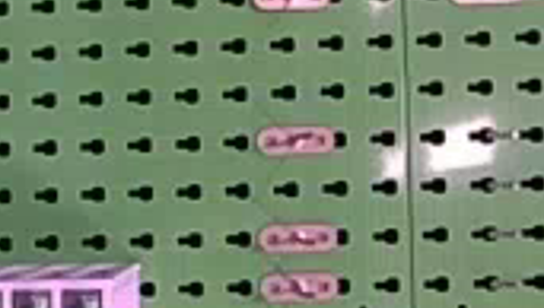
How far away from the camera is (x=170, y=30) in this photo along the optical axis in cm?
71.4

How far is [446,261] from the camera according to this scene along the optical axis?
2.343 ft

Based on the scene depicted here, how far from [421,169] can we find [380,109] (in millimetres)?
75

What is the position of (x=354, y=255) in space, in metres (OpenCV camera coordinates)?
(0.082, 0.104, 0.709)

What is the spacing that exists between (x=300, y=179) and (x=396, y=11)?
7.82 inches

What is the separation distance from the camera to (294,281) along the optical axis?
705 mm

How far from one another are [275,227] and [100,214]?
18.2 cm

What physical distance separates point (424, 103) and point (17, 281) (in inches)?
17.08

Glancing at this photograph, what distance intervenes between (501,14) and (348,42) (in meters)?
0.16

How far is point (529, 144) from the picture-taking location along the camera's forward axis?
2.378 feet

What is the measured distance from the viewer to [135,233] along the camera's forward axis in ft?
2.29

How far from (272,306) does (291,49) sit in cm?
27.0

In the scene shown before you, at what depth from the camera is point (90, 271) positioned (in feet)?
2.04

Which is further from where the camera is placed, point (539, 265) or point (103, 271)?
point (539, 265)

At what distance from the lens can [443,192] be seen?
28.79 inches

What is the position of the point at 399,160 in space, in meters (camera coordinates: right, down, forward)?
(0.127, 0.007, 0.717)

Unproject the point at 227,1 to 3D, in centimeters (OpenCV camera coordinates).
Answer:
(-4.9, -16.2, 73.5)

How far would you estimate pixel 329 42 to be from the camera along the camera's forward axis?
74.2 centimetres

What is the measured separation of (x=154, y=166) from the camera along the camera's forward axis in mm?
704

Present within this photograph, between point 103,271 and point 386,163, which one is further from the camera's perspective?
point 386,163
